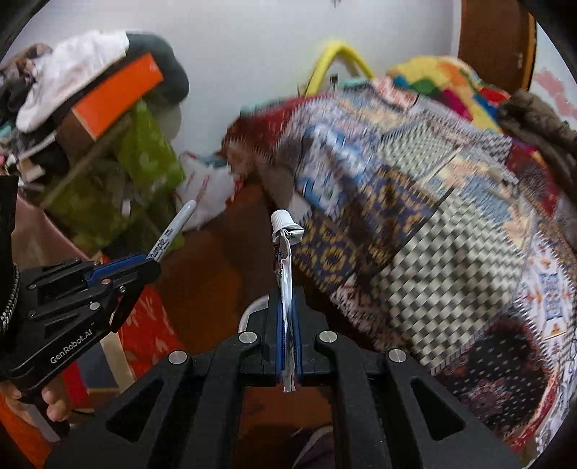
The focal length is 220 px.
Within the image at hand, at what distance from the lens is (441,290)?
25.8 cm

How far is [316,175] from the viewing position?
344 mm

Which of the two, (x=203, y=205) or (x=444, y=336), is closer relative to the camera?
(x=444, y=336)

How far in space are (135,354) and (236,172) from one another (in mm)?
562

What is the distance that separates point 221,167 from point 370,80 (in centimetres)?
73.1

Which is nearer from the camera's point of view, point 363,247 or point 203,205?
point 363,247

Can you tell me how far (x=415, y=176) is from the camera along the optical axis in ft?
1.04

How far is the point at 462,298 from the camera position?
0.779 feet

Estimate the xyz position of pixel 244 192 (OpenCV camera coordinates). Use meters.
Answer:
(-0.173, -0.212, 1.009)

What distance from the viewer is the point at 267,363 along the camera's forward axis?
0.07 m

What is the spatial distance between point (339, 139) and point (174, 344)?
29.11 inches

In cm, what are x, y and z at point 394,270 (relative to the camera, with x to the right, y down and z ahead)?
(16.3, 4.6, 29.0)

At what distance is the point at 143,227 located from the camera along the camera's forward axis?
2.317 ft

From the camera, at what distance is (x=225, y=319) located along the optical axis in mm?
705

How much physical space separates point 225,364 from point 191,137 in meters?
1.14

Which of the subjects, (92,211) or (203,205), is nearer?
(92,211)

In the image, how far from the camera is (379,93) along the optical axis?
558 millimetres

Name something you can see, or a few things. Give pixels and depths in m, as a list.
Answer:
- bed [451,215]: 0.263 m
